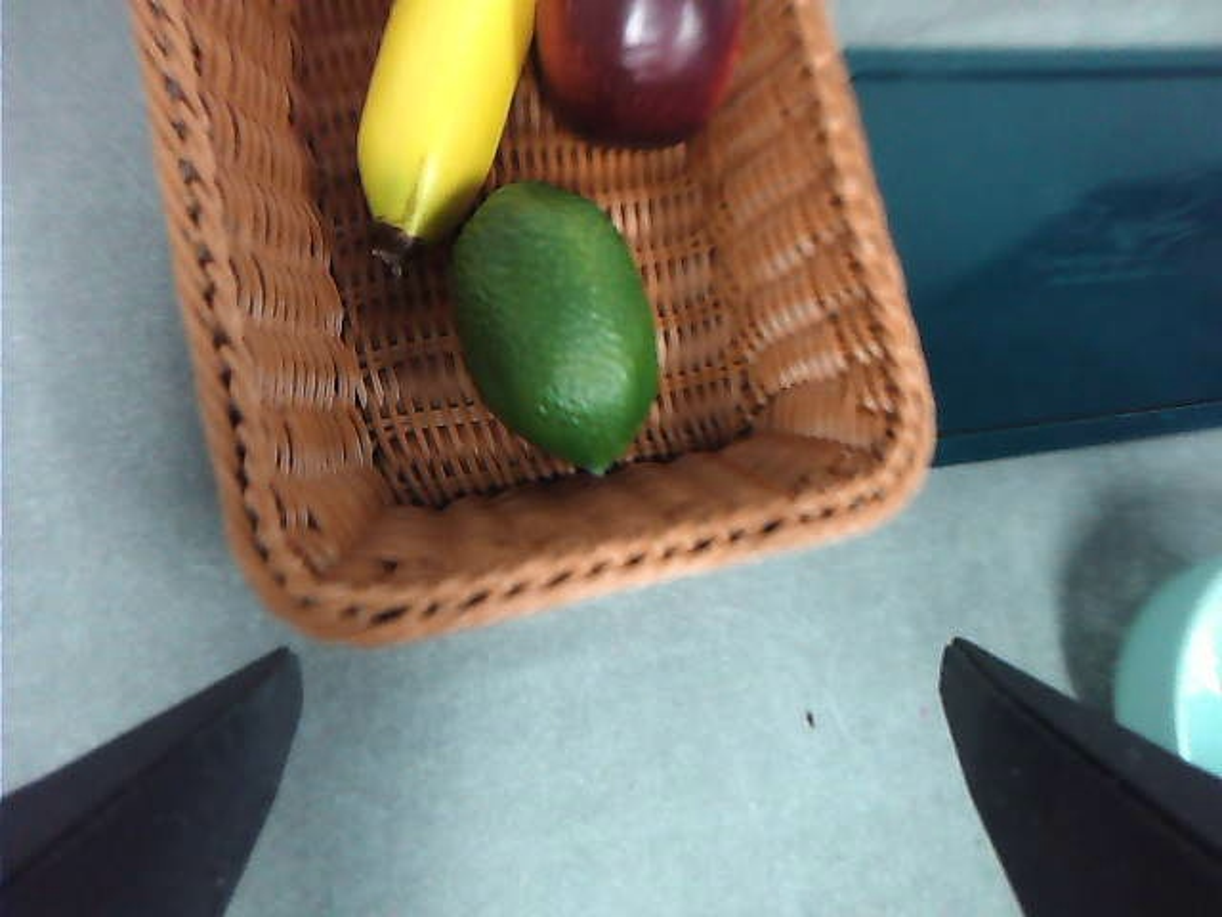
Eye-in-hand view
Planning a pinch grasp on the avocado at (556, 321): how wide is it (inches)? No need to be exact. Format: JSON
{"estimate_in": 2}
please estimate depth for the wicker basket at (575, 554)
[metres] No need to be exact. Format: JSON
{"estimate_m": 0.23}
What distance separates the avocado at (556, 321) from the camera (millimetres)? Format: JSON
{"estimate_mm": 241}
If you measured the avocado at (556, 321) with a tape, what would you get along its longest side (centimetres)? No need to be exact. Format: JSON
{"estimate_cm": 9}
